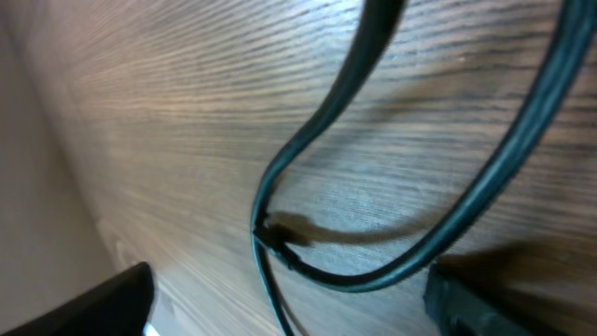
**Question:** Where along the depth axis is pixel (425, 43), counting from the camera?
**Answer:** Approx. 7.6 cm.

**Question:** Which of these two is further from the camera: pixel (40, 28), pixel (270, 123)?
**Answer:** Pixel (40, 28).

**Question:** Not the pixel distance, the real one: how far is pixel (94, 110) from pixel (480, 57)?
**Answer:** Approx. 33.9 cm.

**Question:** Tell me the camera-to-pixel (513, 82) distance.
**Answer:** Approx. 6.7 cm.

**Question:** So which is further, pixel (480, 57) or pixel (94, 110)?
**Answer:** Pixel (94, 110).

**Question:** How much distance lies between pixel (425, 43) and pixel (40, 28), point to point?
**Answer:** Approx. 42.6 cm.

